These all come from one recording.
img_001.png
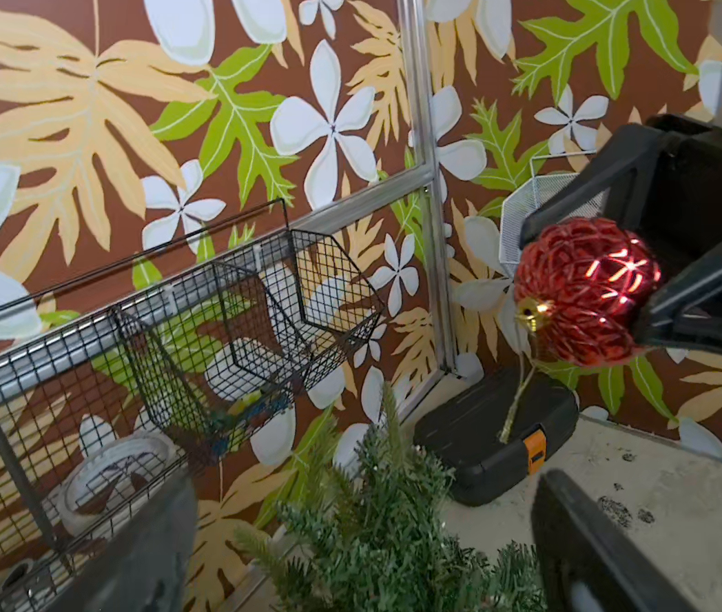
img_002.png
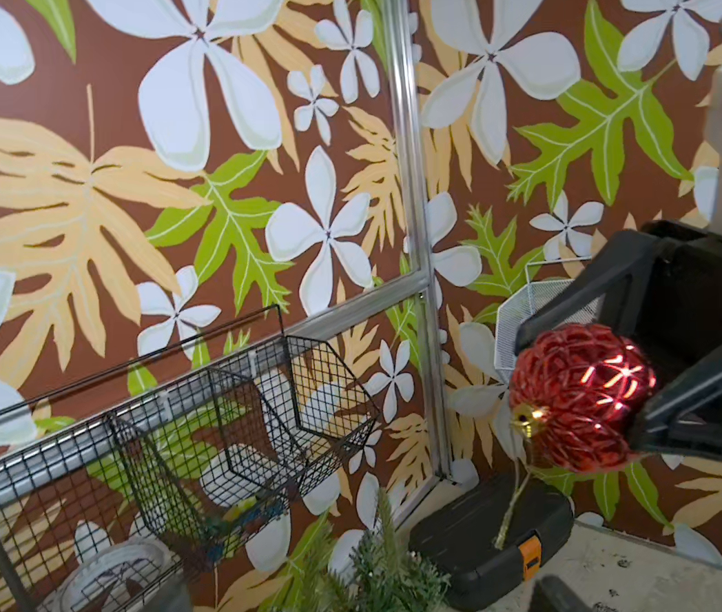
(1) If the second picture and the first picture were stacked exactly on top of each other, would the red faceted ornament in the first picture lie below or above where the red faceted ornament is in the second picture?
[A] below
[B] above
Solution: [B]
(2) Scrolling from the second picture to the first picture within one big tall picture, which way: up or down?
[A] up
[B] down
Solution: [B]
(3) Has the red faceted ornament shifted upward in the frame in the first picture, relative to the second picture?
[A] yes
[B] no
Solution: [A]
